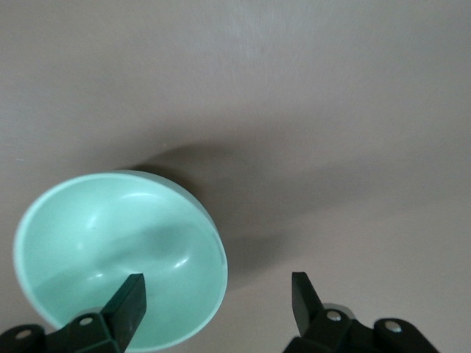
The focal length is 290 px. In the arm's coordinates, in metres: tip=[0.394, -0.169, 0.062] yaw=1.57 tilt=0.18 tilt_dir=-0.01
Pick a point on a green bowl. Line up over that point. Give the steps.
Green bowl: pixel (110, 243)
Going straight down, the gripper lands at: (220, 258)
Offset right in the picture ≈ -0.089 m
Offset up in the picture ≈ -0.009 m (measured in the arm's xy plane; from this camera angle, the point appears above the landing spot)
Picture right, in the arm's axes = (cos(yaw), sin(yaw)) = (cos(1.57), sin(1.57)) = (0.001, 1.000)
Picture up, in the arm's axes = (-sin(yaw), cos(yaw)) = (-1.000, 0.001)
Move = offset right × picture right + offset up × picture up = -0.089 × (0.001, 1.000) + (-0.009) × (-1.000, 0.001) = (0.009, -0.089) m
Goal = tip + move = (0.394, -0.169) + (0.009, -0.089) = (0.403, -0.258) m
Length of the move = √(0.009² + (-0.089)²) = 0.089 m
Lined up before moving (within 0.02 m)? 0.089 ≥ 0.02, so no
